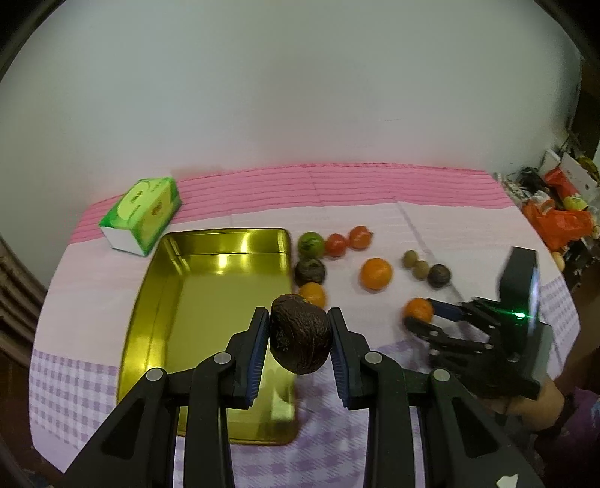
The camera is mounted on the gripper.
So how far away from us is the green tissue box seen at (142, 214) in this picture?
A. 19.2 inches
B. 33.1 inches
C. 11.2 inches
C

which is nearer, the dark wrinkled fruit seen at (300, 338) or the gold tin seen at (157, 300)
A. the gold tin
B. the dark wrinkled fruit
B

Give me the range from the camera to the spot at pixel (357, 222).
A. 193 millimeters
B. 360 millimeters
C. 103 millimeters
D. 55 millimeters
B

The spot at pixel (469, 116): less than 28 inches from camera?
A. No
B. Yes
B

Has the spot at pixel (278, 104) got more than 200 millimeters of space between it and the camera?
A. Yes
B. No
A

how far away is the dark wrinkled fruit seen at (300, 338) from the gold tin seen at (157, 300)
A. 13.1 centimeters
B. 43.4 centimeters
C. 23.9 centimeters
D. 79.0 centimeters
C

